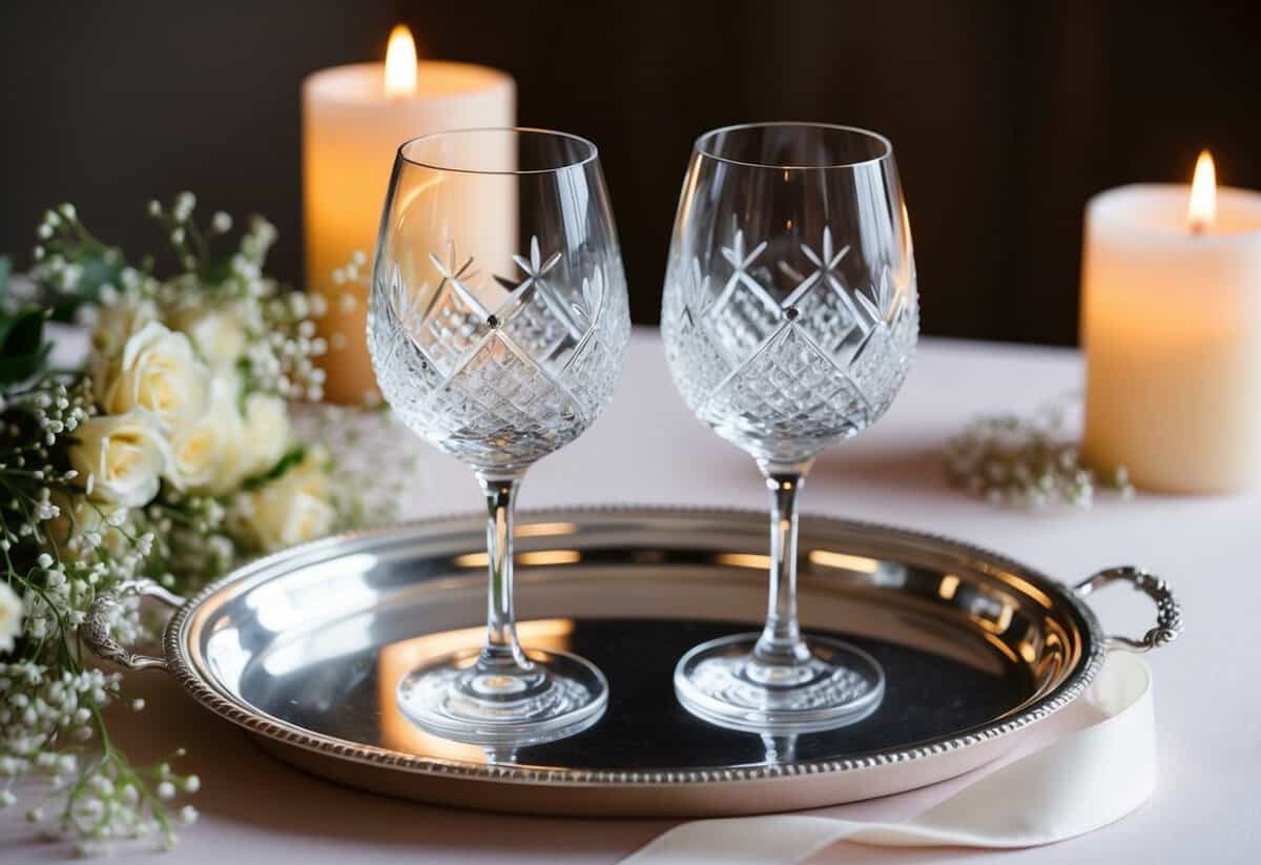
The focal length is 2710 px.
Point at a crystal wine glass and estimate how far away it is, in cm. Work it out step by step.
Location: (499, 376)
Endpoints: (494, 128), (504, 744)
Span in the image = sqrt((504 - 494)**2 + (744 - 128)**2) = 616 px
Real span ~ 19.6 cm
Depth = focal length * real span / span in the image = 2710 * 19.6 / 616 = 86.2 cm
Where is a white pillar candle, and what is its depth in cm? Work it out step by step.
Location: (366, 164)
Endpoints: (326, 396), (409, 36)
Span in the image = sqrt((409 - 326)**2 + (396 - 36)**2) = 369 px
Real span ~ 16.8 cm
Depth = focal length * real span / span in the image = 2710 * 16.8 / 369 = 123.4 cm
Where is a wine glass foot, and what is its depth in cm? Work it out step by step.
Location: (503, 700)
Endpoints: (399, 700), (606, 698)
Span in the image = sqrt((606 - 399)**2 + (700 - 698)**2) = 207 px
Real span ~ 6.9 cm
Depth = focal length * real span / span in the image = 2710 * 6.9 / 207 = 90.3 cm
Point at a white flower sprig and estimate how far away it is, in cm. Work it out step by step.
Location: (1027, 461)
Endpoints: (946, 449), (1133, 485)
Span in the image = sqrt((1133 - 946)**2 + (485 - 449)**2) = 190 px
Real span ~ 7.9 cm
Depth = focal length * real span / span in the image = 2710 * 7.9 / 190 = 112.7 cm
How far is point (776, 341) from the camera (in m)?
0.879
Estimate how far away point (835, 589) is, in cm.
100.8
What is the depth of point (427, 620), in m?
0.984
